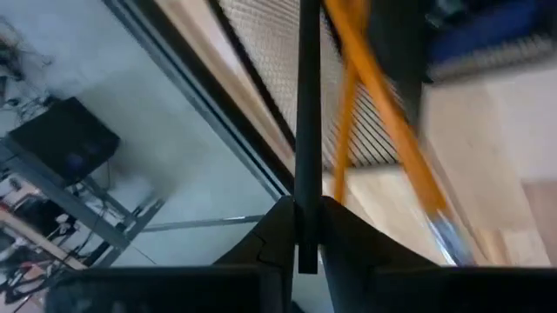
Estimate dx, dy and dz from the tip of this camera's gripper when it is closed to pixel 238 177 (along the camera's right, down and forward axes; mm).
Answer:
(-276, 109, 1691)

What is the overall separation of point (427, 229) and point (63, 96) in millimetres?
2440

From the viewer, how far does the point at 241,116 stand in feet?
0.973

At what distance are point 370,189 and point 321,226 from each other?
0.666 feet

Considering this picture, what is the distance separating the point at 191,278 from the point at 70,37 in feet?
6.947

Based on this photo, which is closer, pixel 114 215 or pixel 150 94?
pixel 150 94

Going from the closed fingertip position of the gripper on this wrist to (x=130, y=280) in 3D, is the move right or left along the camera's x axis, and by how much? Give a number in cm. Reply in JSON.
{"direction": "left", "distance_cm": 2.9}

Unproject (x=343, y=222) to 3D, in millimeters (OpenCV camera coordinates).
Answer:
(18, 19, 81)

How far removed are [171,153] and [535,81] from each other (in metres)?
2.014

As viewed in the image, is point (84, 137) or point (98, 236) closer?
point (84, 137)

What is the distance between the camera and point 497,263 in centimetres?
26.9

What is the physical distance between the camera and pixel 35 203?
6.663 feet

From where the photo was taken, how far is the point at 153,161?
2115 mm

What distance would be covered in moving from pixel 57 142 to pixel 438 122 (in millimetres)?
2226

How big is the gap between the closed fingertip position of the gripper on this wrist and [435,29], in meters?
0.124

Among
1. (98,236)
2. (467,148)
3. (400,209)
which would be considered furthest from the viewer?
(98,236)

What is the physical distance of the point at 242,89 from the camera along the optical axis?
271 mm

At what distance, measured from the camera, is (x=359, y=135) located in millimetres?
245

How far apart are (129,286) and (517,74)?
0.712 feet

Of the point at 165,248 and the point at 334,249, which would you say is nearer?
the point at 334,249

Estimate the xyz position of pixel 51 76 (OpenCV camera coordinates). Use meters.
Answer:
(-1.543, -0.544, 1.878)

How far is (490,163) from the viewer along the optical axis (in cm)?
20.9

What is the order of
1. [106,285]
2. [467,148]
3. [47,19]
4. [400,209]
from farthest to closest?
[47,19]
[400,209]
[467,148]
[106,285]

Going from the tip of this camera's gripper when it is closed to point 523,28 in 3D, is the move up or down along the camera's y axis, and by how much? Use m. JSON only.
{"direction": "up", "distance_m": 0.083}

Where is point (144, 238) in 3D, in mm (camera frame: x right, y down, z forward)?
(-1511, 903, 3119)

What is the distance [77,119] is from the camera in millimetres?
1905

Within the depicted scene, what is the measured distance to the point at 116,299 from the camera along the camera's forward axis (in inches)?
1.40
